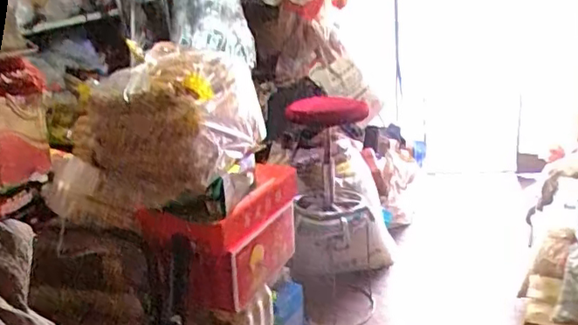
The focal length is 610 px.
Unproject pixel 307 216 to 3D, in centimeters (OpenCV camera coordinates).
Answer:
(7.7, 21.9, 248.2)

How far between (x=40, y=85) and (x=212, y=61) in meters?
0.571

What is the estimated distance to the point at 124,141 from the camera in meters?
1.580

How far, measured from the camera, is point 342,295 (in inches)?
101.57

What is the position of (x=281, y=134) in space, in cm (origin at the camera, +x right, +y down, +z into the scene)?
(-3.4, -12.8, 274.9)

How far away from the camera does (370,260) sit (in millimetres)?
2715

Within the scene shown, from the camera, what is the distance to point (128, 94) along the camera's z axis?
1567mm

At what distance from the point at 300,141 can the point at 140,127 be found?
1.163 m

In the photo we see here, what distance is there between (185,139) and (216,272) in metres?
0.391

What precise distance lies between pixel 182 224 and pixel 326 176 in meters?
1.036

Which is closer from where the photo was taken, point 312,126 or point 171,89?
point 171,89

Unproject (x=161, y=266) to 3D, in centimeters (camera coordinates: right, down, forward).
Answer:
(-33.7, 27.7, 161.4)

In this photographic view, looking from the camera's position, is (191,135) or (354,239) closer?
(191,135)

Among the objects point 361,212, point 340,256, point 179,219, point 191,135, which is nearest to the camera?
point 191,135

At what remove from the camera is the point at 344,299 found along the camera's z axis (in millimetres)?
2570

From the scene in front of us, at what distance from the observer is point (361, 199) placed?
2.682 m

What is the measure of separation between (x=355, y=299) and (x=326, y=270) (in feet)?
1.205

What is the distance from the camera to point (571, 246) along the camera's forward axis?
1.746 metres

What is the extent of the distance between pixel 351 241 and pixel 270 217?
0.892 meters

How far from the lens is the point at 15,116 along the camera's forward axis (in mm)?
1790

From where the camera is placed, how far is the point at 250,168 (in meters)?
1.857

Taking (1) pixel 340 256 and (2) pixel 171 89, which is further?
(1) pixel 340 256

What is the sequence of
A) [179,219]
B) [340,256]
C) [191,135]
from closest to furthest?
1. [191,135]
2. [179,219]
3. [340,256]
